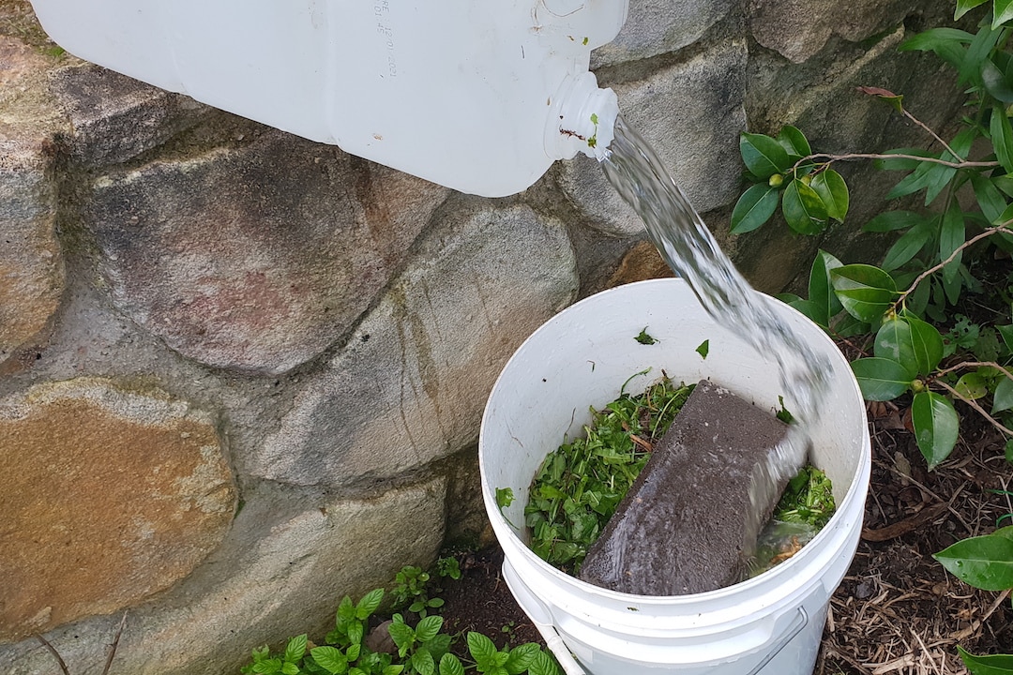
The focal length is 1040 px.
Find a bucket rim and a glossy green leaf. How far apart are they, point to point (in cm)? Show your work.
Bucket rim: pixel (770, 577), depth ≈ 78.5 cm
Glossy green leaf: pixel (1006, 665), depth ≈ 74.1 cm
Offset in the image plane ≈ 17.0 cm
Depth offset = 78.5 - 74.1 = 4.4 cm
Distance = √(offset in the image plane² + depth offset²) = √(17.0² + 4.4²) = 17.6 cm
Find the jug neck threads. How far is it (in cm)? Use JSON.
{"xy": [582, 119], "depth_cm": 73.4}
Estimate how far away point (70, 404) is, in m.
0.776
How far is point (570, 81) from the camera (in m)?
0.734
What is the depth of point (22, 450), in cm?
77.3
